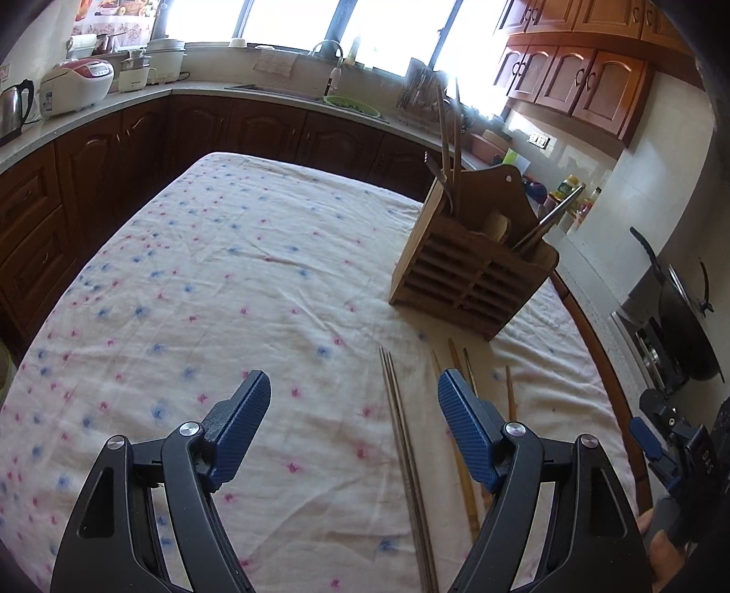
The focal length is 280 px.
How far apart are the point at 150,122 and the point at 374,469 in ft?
4.726

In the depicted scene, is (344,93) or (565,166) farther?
(344,93)

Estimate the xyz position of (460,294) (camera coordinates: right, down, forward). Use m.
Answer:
(0.115, -0.006, 0.282)

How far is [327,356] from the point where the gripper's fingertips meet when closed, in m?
0.104

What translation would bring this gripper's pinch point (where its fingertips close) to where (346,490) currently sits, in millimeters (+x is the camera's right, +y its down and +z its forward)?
(-3, 93, 27)

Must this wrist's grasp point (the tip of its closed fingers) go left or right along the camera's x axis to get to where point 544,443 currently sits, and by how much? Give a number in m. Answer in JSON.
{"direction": "right", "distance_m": 0.062}

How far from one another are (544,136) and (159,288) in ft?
6.204

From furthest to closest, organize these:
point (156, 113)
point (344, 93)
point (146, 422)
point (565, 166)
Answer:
1. point (344, 93)
2. point (565, 166)
3. point (156, 113)
4. point (146, 422)

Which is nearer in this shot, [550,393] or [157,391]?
[157,391]

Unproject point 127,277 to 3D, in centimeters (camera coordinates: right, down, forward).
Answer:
(-21.8, -2.2, 21.1)

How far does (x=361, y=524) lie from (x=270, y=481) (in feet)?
0.217

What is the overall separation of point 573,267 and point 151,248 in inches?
32.86

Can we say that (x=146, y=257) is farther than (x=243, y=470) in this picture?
Yes

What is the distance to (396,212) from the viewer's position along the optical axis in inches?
18.74

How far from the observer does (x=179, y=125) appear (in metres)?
0.976

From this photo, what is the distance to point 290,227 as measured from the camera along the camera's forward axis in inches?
13.74

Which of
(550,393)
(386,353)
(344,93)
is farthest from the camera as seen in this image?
(344,93)

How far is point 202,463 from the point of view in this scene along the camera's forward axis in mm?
63

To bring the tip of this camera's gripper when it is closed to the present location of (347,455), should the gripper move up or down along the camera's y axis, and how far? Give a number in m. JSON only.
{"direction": "down", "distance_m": 0.075}

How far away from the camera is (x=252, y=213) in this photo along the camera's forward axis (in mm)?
347

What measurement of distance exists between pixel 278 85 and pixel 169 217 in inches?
61.15

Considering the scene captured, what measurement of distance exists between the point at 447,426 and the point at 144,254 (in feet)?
1.120

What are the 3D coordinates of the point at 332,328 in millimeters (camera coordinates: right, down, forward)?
(-17, 26, 255)

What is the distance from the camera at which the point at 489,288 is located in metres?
0.269

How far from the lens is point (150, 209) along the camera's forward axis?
29.1cm

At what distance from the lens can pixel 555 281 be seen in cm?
54.7

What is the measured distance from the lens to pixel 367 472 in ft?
0.562
